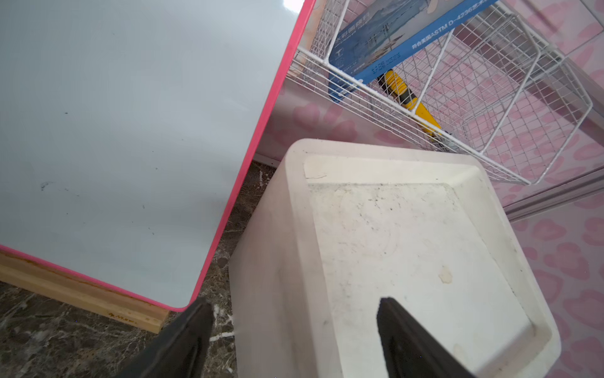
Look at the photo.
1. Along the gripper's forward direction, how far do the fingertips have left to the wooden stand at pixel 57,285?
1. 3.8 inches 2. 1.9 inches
1
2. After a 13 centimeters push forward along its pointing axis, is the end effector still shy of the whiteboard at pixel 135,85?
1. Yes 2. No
2
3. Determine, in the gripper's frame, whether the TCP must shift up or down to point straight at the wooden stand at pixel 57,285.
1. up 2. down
2
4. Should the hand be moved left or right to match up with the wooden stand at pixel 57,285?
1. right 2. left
2
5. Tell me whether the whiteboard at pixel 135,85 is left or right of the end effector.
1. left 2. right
1
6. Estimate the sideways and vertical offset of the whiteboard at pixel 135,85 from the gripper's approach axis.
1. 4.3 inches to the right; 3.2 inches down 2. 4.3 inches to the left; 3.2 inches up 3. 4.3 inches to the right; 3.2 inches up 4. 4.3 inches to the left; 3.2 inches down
2
